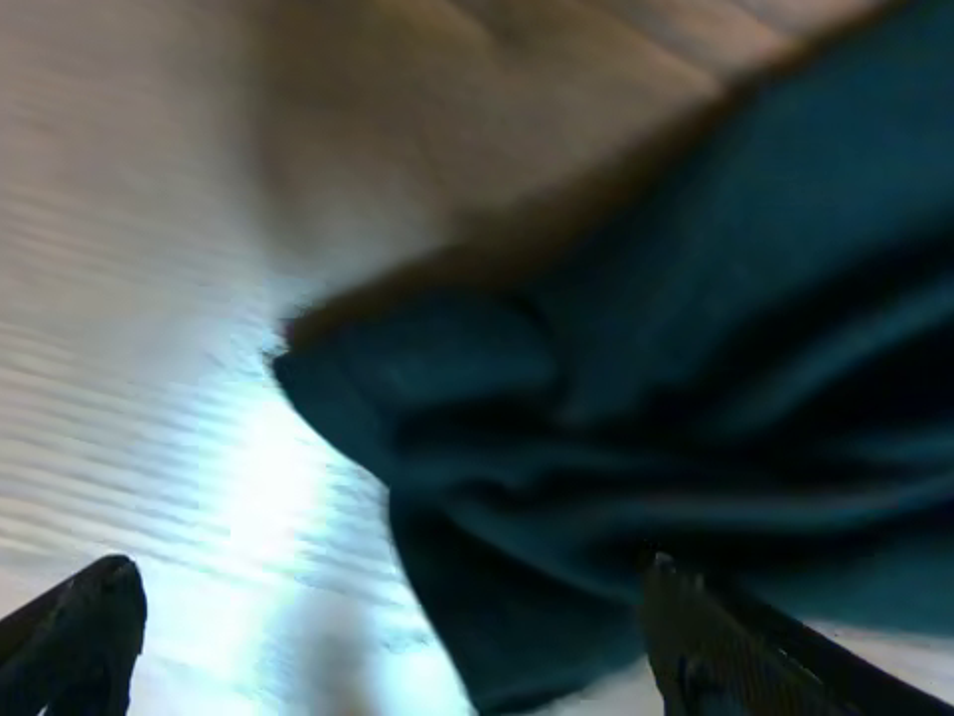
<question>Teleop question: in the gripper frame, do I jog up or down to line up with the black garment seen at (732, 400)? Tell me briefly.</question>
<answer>Shift down.</answer>
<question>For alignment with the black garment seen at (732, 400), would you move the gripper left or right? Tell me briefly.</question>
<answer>From what I can see, right.</answer>
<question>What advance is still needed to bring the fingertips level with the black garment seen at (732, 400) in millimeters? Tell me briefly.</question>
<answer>107 mm.</answer>
